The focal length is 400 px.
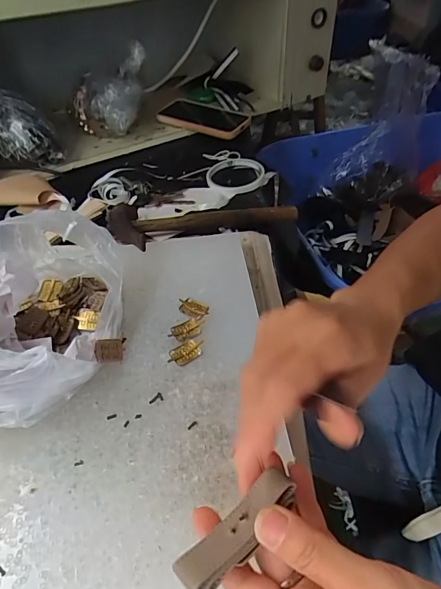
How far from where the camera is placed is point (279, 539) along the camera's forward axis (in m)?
0.187

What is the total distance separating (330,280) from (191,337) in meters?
0.333

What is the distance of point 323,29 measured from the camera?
702 millimetres

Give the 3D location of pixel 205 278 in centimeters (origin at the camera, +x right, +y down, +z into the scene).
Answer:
(-1.5, -1.5, 39.2)

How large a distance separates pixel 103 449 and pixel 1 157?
0.540 m

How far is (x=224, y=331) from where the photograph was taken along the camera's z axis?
347 millimetres

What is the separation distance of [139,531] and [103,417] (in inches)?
3.32

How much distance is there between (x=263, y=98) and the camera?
763 mm

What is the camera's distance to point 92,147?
26.40 inches

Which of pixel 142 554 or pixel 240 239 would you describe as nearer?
pixel 142 554

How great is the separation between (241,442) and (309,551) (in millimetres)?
54

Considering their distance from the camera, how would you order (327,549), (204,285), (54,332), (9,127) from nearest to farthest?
(327,549), (54,332), (204,285), (9,127)

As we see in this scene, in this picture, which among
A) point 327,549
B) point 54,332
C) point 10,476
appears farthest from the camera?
point 54,332

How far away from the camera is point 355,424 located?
6.77 inches

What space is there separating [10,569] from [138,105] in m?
0.661

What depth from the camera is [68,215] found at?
34.7cm

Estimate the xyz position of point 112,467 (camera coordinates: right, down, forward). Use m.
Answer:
(-0.073, 0.118, 0.274)

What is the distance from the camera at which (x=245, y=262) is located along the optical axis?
0.435 metres

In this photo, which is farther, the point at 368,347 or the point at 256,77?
the point at 256,77

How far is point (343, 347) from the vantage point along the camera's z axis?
203 mm

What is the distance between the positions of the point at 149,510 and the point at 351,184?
782 mm

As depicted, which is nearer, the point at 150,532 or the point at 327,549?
the point at 327,549

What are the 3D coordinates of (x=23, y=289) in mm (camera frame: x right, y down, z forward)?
(-152, -4, 311)
